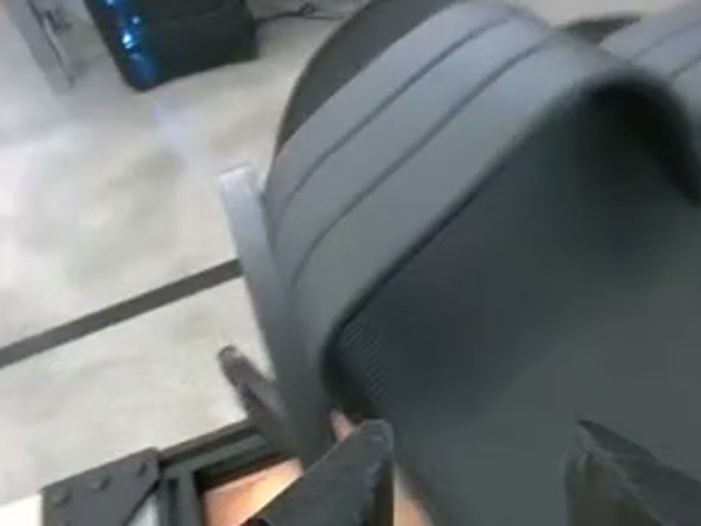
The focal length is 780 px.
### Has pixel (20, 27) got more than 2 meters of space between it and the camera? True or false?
true

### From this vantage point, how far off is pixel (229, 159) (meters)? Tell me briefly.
Close to 2.17 meters.

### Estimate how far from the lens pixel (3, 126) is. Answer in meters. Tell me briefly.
It's 2.62 meters away.

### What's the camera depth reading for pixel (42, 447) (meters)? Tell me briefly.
Its depth is about 1.57 meters.

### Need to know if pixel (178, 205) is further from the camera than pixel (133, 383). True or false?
true

